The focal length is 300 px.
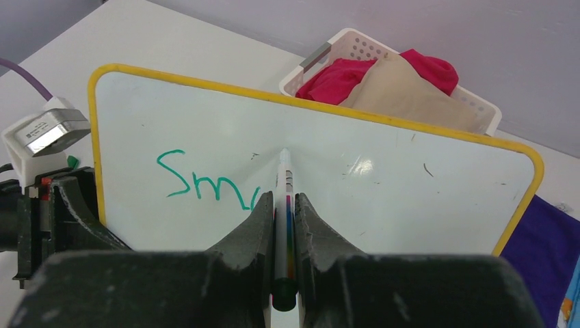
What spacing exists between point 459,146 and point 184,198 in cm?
22.1

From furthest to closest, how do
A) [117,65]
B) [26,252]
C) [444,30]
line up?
[444,30] > [26,252] > [117,65]

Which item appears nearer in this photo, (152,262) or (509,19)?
(152,262)

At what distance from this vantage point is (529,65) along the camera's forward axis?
453mm

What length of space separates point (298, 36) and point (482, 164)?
17.94 inches

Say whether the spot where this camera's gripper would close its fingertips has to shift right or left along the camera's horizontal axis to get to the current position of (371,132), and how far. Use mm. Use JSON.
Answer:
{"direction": "right", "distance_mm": 64}

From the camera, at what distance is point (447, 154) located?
22.1 cm

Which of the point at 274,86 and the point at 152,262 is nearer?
the point at 152,262

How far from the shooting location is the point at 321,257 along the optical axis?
0.07m

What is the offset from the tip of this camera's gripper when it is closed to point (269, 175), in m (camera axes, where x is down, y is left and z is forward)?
(-0.009, 0.013, 0.089)

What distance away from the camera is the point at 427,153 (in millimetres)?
222

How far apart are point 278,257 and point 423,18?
19.49 inches

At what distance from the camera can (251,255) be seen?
7.4cm

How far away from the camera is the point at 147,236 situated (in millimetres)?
266

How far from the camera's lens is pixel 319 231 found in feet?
0.31

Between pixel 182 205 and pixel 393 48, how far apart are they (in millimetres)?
455

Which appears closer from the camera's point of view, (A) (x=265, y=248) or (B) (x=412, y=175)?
(A) (x=265, y=248)

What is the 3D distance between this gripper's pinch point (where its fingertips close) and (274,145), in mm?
86

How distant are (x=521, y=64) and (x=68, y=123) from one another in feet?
1.97

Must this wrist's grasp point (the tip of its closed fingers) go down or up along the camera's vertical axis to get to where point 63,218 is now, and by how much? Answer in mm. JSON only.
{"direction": "down", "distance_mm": 28}

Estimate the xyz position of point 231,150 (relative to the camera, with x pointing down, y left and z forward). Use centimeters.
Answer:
(-1.1, 4.5, 23.3)

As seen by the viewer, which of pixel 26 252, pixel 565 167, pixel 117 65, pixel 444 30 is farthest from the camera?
pixel 565 167

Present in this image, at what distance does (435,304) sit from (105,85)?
10.00 inches

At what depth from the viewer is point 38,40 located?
1.918 ft

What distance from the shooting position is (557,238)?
42.3 centimetres

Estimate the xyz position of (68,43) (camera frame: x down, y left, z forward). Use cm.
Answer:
(-23.3, 42.2, 56.1)

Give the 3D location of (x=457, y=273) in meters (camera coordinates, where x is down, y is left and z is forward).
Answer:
(0.012, -0.019, 0.033)
